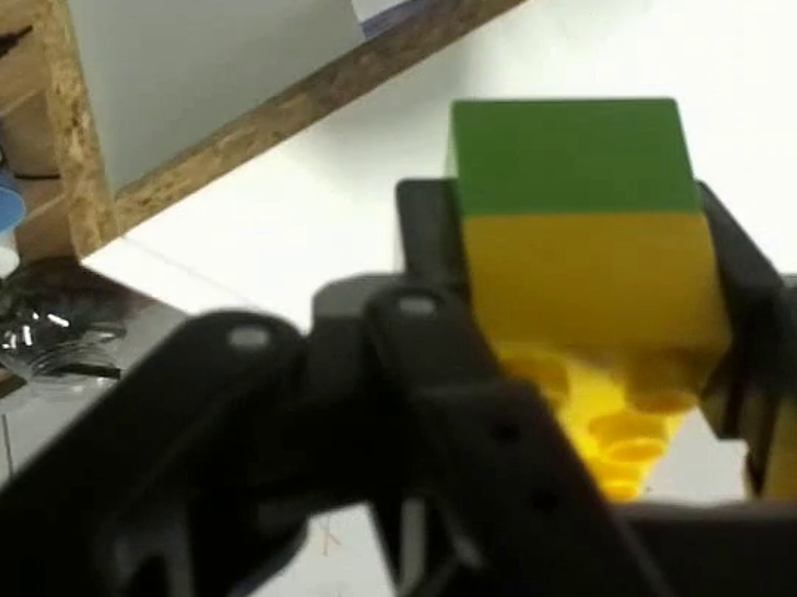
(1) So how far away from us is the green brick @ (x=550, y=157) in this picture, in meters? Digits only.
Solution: 0.160
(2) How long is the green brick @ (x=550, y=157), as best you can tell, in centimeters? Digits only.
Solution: 3.5
